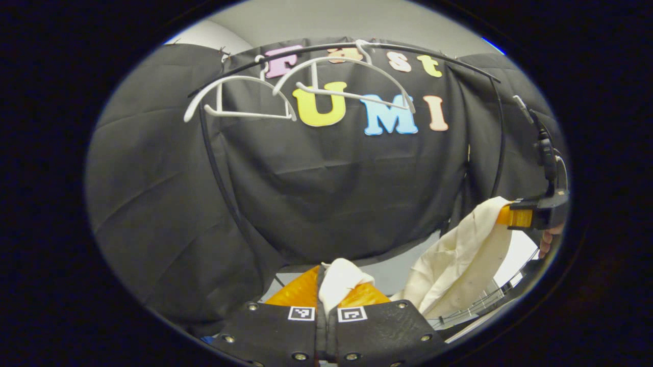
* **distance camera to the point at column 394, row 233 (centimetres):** 116.8
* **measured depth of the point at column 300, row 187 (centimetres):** 99.9
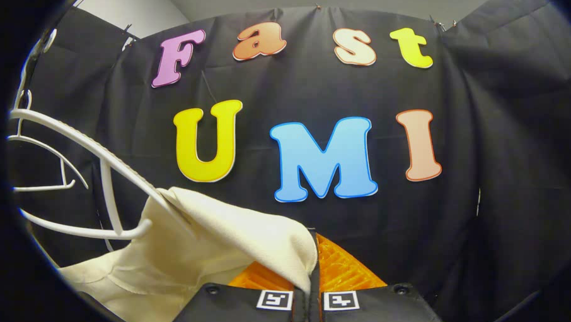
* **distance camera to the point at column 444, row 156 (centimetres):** 61.3
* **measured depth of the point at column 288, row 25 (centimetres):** 71.4
